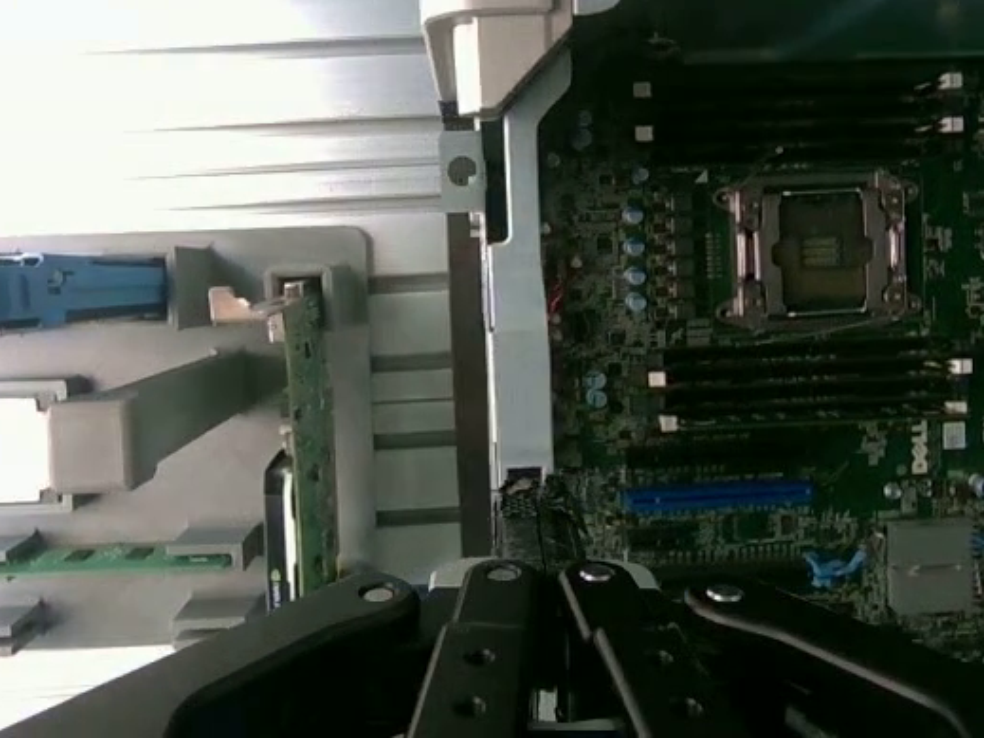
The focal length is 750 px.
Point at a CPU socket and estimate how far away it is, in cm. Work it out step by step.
Location: (820, 239)
Edge pixels: (735, 254), (905, 245)
Size in pixels = √((905 − 735)² + (254 − 245)²) = 170 px
Actual size ≈ 8.5 cm
Depth = focal length × actual size ÷ size in pixels = 750 × 8.5 ÷ 170 = 37.5 cm
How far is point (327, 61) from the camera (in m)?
0.372
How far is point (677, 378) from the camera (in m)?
0.358
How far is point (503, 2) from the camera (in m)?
0.208
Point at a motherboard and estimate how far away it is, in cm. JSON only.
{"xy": [820, 287], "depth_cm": 36.1}
